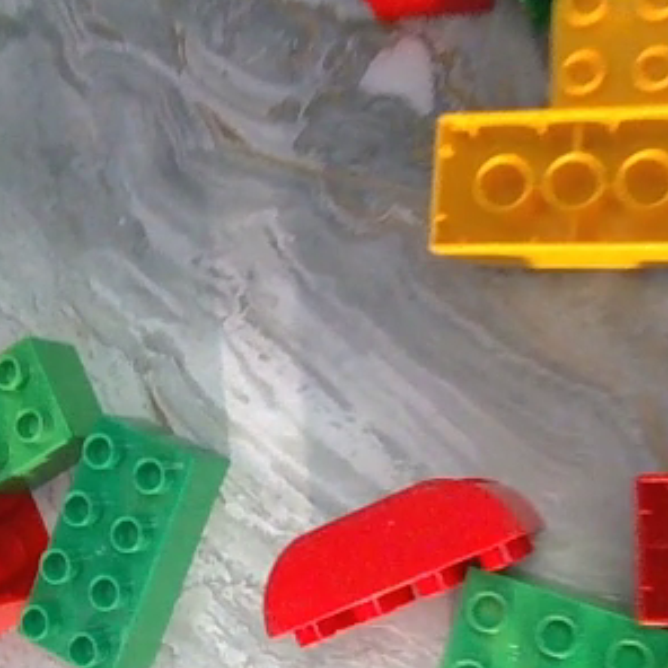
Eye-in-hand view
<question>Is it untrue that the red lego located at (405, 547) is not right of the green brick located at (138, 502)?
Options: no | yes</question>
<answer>yes</answer>
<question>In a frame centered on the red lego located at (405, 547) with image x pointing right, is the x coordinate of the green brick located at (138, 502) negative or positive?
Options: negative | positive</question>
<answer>negative</answer>
